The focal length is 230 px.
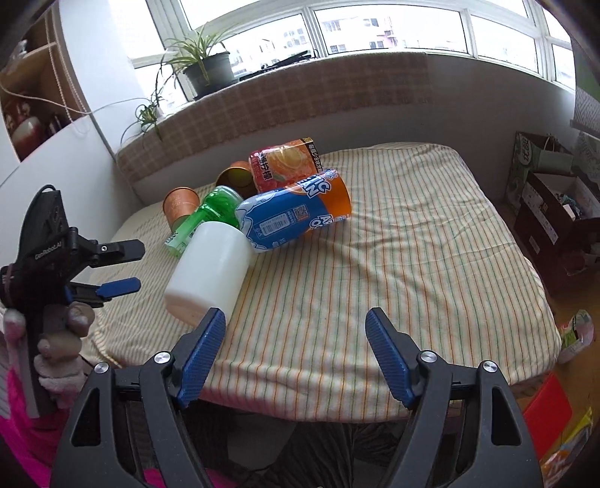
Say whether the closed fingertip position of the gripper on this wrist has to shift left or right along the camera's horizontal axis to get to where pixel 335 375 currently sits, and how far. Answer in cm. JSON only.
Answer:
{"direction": "right", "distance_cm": 3.0}

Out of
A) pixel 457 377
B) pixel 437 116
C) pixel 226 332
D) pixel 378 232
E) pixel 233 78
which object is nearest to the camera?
pixel 457 377

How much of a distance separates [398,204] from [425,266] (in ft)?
0.336

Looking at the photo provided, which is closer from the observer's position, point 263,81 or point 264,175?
point 264,175

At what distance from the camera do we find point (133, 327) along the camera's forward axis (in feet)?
0.836

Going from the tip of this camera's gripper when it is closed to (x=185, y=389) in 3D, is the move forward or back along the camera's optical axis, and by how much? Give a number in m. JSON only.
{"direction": "back", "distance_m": 0.068}

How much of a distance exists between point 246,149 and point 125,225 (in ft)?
1.389

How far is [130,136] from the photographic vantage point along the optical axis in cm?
60.8

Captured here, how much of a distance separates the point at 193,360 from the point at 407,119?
0.569m

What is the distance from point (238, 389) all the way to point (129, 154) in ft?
2.453

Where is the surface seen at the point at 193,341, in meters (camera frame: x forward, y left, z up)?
(0.082, 0.041, -0.037)

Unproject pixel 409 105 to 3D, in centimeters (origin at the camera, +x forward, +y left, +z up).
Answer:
(39.8, -25.6, 32.2)

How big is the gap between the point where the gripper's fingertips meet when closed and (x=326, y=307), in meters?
0.086

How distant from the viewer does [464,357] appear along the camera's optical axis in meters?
0.131

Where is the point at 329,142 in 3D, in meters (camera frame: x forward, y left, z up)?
(0.497, -0.079, 0.252)

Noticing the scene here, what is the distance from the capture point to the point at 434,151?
322 mm

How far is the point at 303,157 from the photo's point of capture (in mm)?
298

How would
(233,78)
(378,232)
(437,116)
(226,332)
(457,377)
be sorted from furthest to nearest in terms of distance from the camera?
(233,78), (437,116), (378,232), (226,332), (457,377)

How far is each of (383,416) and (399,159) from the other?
0.354m

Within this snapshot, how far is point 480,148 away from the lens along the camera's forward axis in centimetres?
42.0

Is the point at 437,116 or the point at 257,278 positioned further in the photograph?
the point at 437,116

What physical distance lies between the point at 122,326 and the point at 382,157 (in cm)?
49.8

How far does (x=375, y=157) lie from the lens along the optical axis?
358mm

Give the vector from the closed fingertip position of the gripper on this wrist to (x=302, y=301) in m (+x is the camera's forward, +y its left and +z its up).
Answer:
(0.091, -0.005, -0.014)

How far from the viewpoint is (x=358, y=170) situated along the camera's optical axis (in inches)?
13.71

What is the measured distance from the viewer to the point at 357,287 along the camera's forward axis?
0.696 ft
